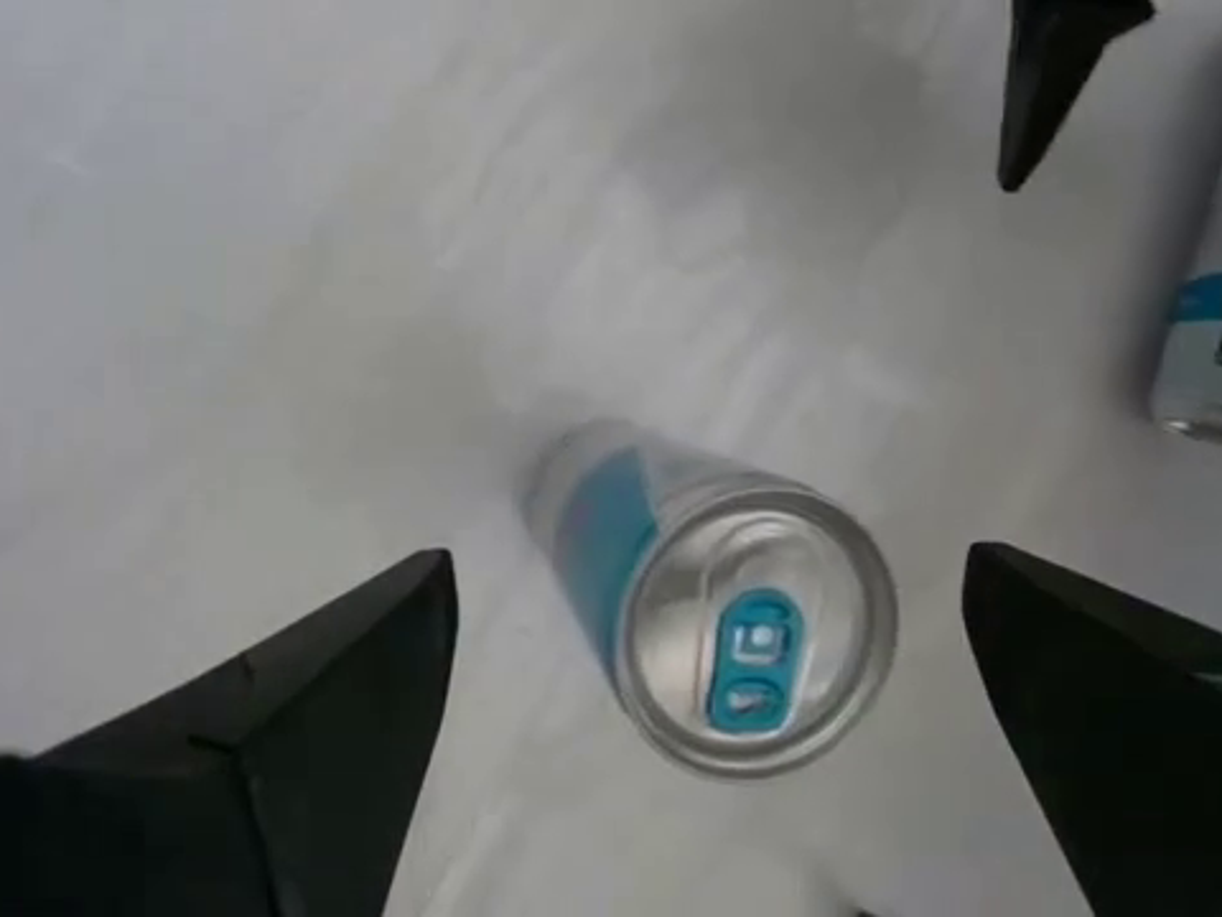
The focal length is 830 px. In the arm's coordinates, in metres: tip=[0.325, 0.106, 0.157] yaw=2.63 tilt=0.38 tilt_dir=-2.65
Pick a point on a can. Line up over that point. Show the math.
Can: pixel (726, 582)
Spot straight below the gripper: (645, 560)
Error right in the picture ≈ 0.014 m
Error up in the picture ≈ -0.003 m
Picture right, in the arm's axes = (cos(yaw), sin(yaw)) = (cos(2.63), sin(2.63)) = (-0.872, 0.490)
Picture up, in the arm's axes = (-sin(yaw), cos(yaw)) = (-0.490, -0.872)
Move = error right × picture right + error up × picture up = 0.014 × (-0.872, 0.490) + (-0.003) × (-0.490, -0.872) = (-0.011, 0.009) m
Target = tip + move = (0.325, 0.106) + (-0.011, 0.009) = (0.314, 0.115) m
Distance to move = √((-0.011)² + 0.009²) = 0.014 m
Lined up already (within 0.02 m)? 0.014 < 0.02, so yes
